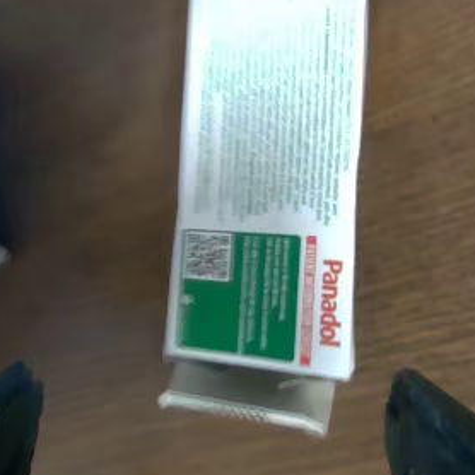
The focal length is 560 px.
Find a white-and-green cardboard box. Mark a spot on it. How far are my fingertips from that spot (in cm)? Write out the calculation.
Where the fingertips would meet: pixel (207, 394), depth ≈ 9.5 cm
White-and-green cardboard box: pixel (260, 293), depth ≈ 17.6 cm
Forward = object depth − fingertip depth = 17.6 − 9.5 = 8.1 cm
Right of the fingertips ≈ 1.7 cm
Down from the fingertips ≈ -0.2 cm
Total distance = √(forward² + right² + down²) = √(8.1² + 1.7² + (-0.2)²) = 8.3 cm
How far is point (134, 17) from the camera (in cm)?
21.3
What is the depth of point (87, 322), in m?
0.205
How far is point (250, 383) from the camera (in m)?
0.175
